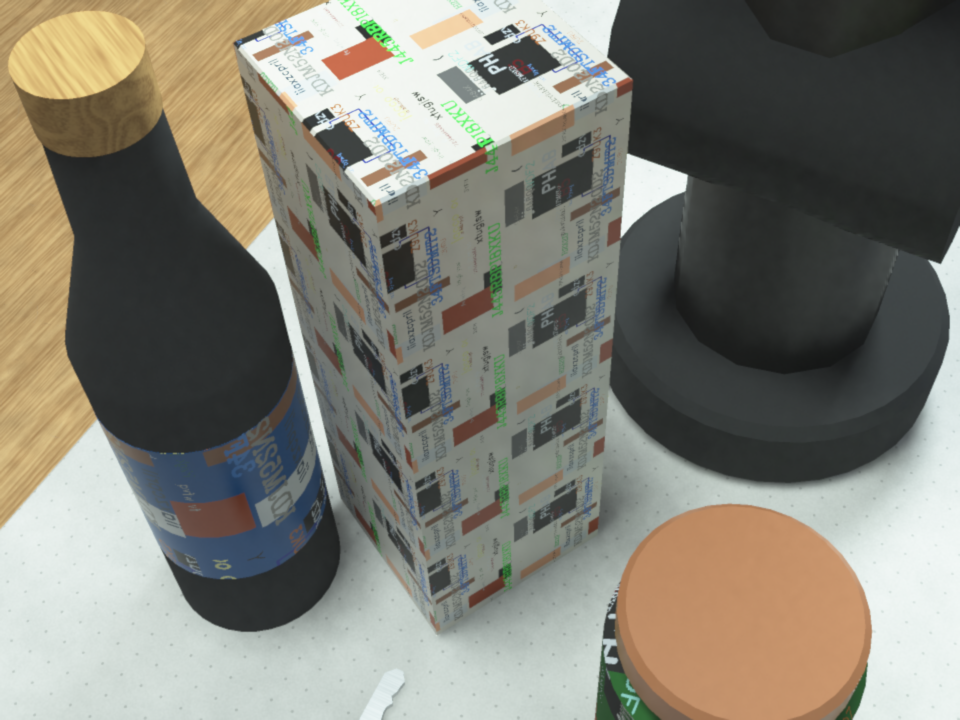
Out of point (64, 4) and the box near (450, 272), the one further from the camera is point (64, 4).
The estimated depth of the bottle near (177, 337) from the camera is 12.8 in.
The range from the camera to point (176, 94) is 64.1 in.
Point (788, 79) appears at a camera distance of 13.9 in.
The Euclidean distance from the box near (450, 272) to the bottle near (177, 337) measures 3.0 in.
